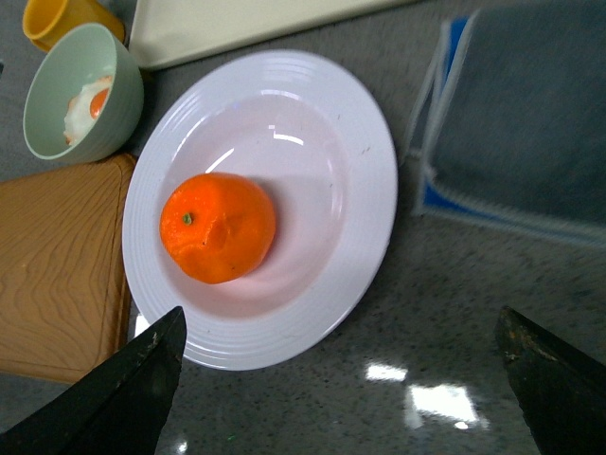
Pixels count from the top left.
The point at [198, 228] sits 9 inches from the camera.
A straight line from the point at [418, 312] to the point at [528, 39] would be 6 inches long.
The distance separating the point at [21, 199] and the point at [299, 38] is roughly 14 inches.
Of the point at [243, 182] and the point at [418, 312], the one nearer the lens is the point at [418, 312].
